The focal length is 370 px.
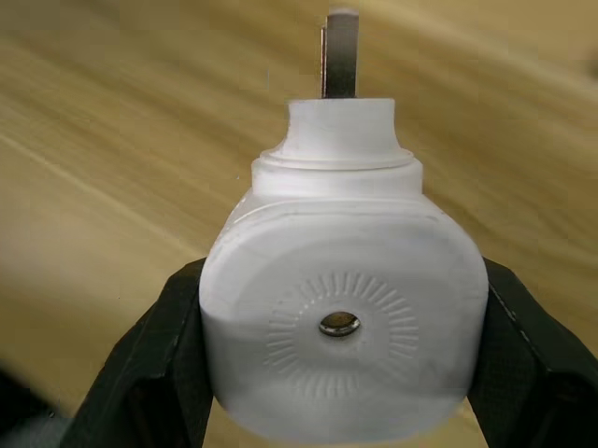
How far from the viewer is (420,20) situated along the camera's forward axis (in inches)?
6.74

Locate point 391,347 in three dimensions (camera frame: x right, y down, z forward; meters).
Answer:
(0.018, 0.024, 0.072)

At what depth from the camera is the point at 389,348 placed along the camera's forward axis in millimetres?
72

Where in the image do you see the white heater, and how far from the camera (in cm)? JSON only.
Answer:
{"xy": [341, 327], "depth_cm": 7.3}

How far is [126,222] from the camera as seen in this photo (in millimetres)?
174

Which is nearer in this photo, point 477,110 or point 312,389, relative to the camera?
point 312,389

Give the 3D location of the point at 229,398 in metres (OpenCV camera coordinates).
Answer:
(-0.015, 0.036, 0.075)

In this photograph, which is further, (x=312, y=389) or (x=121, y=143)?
(x=121, y=143)

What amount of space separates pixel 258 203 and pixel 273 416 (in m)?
0.044

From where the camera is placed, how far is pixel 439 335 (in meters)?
0.070

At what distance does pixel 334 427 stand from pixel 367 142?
0.192 ft

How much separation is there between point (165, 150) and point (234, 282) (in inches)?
5.21

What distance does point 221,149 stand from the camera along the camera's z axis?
0.172 m

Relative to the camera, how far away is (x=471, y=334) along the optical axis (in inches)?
2.81

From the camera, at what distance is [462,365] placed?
7.3 centimetres

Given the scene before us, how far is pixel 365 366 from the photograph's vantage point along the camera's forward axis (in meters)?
0.073
